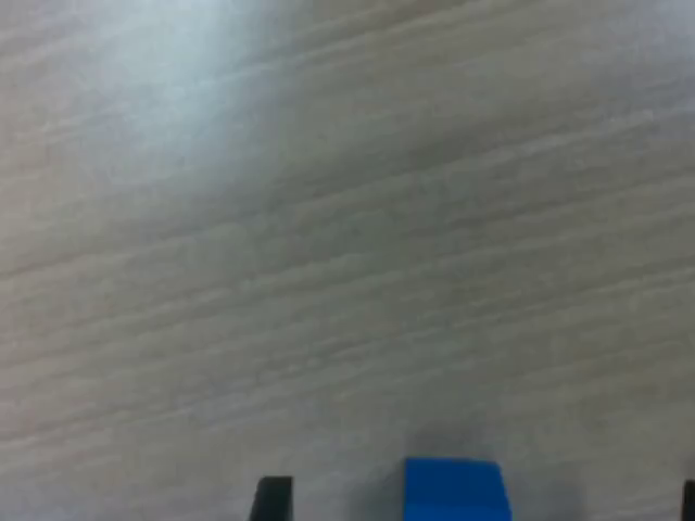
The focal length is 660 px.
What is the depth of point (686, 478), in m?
0.18
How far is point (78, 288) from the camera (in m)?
0.18
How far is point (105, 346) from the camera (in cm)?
18.5
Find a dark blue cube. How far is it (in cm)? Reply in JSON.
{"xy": [445, 488], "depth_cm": 16.8}
